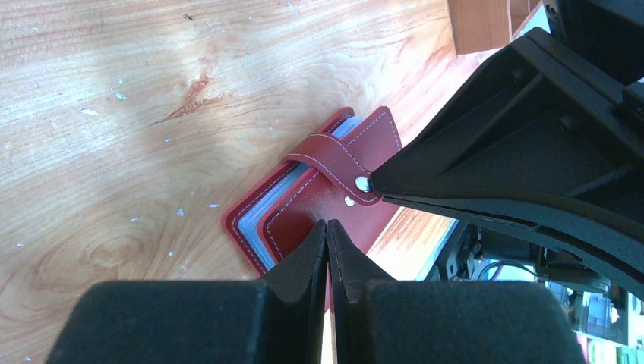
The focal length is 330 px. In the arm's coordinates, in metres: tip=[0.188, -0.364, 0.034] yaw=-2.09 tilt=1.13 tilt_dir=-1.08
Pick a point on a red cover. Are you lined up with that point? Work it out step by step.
Red cover: pixel (316, 200)
Going straight down, the gripper lands at: (326, 226)
Gap right in the picture ≈ -0.005 m
Gap up in the picture ≈ 0.012 m
Picture right, in the arm's axes = (cos(yaw), sin(yaw)) = (cos(-2.09), sin(-2.09)) = (-0.496, -0.868)
Picture up, in the arm's axes = (-sin(yaw), cos(yaw)) = (0.868, -0.496)
Move = gap right × picture right + gap up × picture up = -0.005 × (-0.496, -0.868) + 0.012 × (0.868, -0.496) = (0.013, -0.002) m
Target = tip + move = (0.188, -0.364) + (0.013, -0.002) = (0.201, -0.366) m
Length of the move = √(0.013² + (-0.002)²) = 0.013 m
Lined up (within 0.02 m)? 0.013 < 0.02, so yes
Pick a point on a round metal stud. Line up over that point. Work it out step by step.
Round metal stud: pixel (363, 183)
Going straight down, the gripper lands at: (326, 226)
Gap right in the picture ≈ 0.015 m
Gap up in the picture ≈ 0.020 m
Picture right, in the arm's axes = (cos(yaw), sin(yaw)) = (cos(-2.09), sin(-2.09)) = (-0.496, -0.868)
Picture up, in the arm's axes = (-sin(yaw), cos(yaw)) = (0.868, -0.496)
Move = gap right × picture right + gap up × picture up = 0.015 × (-0.496, -0.868) + 0.020 × (0.868, -0.496) = (0.010, -0.023) m
Target = tip + move = (0.188, -0.364) + (0.010, -0.023) = (0.198, -0.387) m
Length of the move = √(0.010² + (-0.023)²) = 0.025 m
Lined up already (within 0.02 m)? 0.025 ≥ 0.02, so no
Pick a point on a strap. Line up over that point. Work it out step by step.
Strap: pixel (320, 151)
Going straight down, the gripper lands at: (326, 226)
Gap right in the picture ≈ 0.000 m
Gap up in the picture ≈ 0.034 m
Picture right, in the arm's axes = (cos(yaw), sin(yaw)) = (cos(-2.09), sin(-2.09)) = (-0.496, -0.868)
Picture up, in the arm's axes = (-sin(yaw), cos(yaw)) = (0.868, -0.496)
Move = gap right × picture right + gap up × picture up = 0.000 × (-0.496, -0.868) + 0.034 × (0.868, -0.496) = (0.030, -0.017) m
Target = tip + move = (0.188, -0.364) + (0.030, -0.017) = (0.218, -0.381) m
Length of the move = √(0.030² + (-0.017)²) = 0.034 m
Lined up already (within 0.02 m)? 0.034 ≥ 0.02, so no
